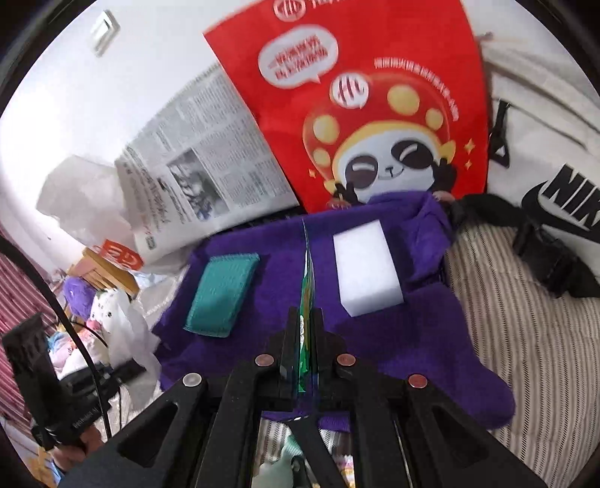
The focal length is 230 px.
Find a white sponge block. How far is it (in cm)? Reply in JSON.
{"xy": [367, 278], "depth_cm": 18.5}
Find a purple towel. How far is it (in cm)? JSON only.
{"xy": [422, 334], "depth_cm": 15.8}
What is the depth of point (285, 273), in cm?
27.1
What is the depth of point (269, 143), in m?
0.225
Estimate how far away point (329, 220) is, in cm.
25.6
